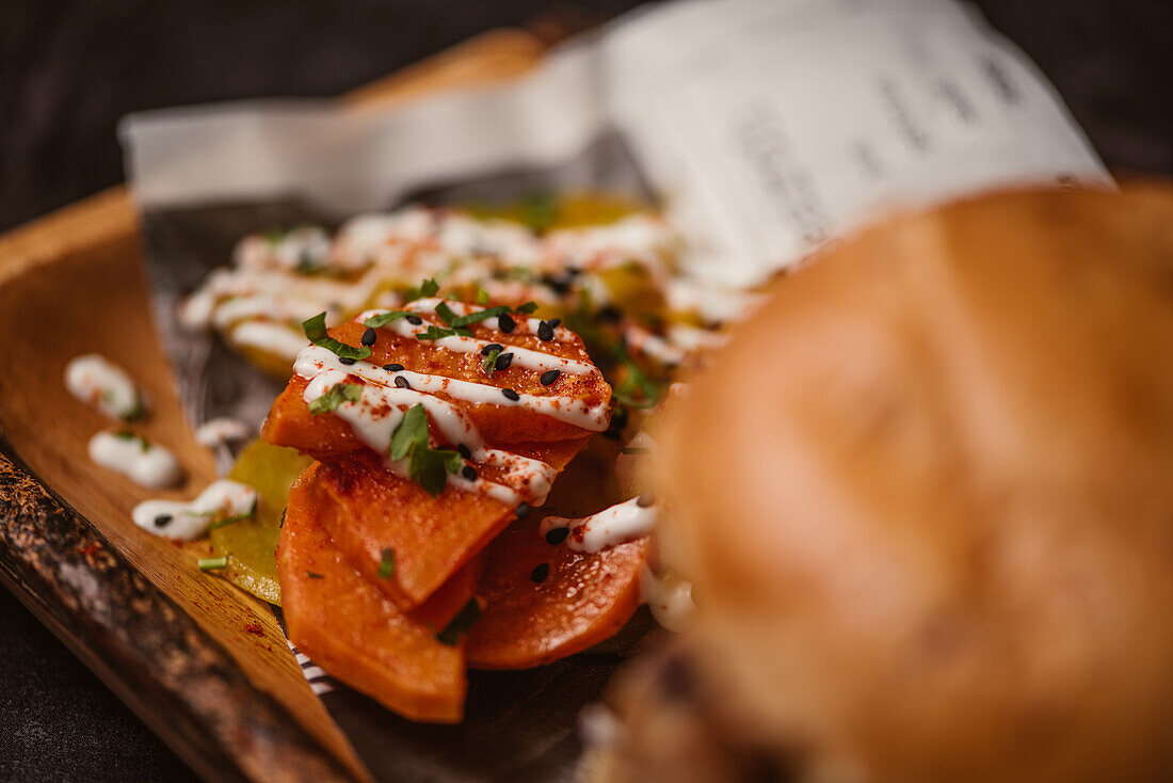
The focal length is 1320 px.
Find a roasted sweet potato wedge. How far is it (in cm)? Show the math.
Location: (462, 370)
Edge pixels: (277, 400), (606, 382)
Size in the image = √((606 − 277)² + (400 − 382)²) = 329 px
Actual size ≈ 4.9 cm
Distance from the camera = focal length × actual size / size in the image = 1320 × 4.9 / 329 = 19.7 cm
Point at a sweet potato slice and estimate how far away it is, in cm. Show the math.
Location: (414, 522)
Edge pixels: (330, 533), (583, 444)
Size in the image = √((583 − 330)² + (533 − 444)²) = 268 px
Actual size ≈ 3.7 cm
Distance from the camera = focal length × actual size / size in the image = 1320 × 3.7 / 268 = 18.2 cm
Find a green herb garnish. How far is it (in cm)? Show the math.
Location: (422, 452)
Edge pixels: (403, 415), (443, 491)
Size in the image = √((443 − 403)² + (491 − 415)²) = 86 px
Actual size ≈ 1.2 cm
Distance from the camera = focal length × actual size / size in the image = 1320 × 1.2 / 86 = 18.4 cm
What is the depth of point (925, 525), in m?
0.143
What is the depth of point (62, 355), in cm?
25.3
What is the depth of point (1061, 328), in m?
0.148
